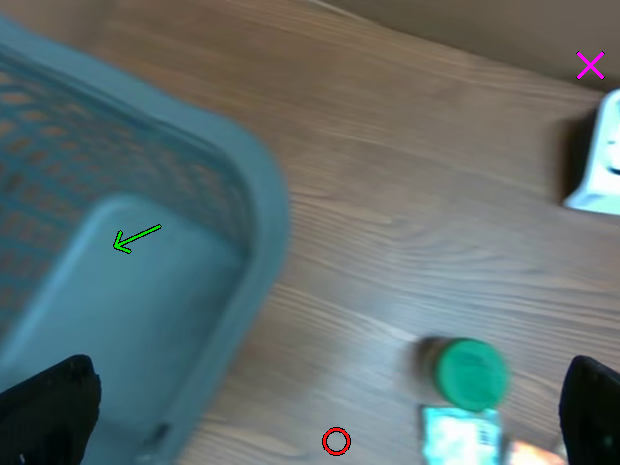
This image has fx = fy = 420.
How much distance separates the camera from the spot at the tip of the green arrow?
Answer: 49.3 cm
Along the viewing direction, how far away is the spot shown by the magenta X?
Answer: 51.8 cm
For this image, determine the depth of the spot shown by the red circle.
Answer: 45.8 cm
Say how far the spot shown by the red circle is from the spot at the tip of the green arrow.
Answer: 33.6 cm
